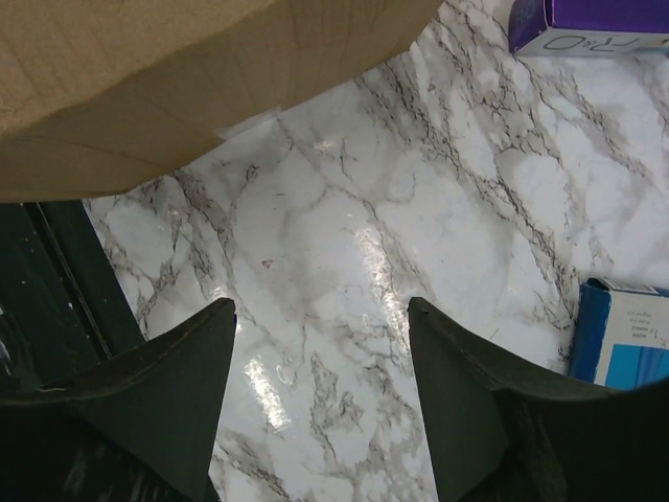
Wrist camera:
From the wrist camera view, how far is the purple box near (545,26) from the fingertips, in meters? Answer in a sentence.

Distance from the claw tips to the purple box near (545,26) is estimated at 0.254 m.

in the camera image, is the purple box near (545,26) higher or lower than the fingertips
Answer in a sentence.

In the camera image, the purple box near (545,26) appears higher than the fingertips.

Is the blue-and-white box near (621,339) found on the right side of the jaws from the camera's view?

Yep.

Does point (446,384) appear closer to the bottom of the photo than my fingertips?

Yep.

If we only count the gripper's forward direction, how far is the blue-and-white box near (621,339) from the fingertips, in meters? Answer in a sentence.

The axial distance from the jaws to the blue-and-white box near (621,339) is 0.068 m.

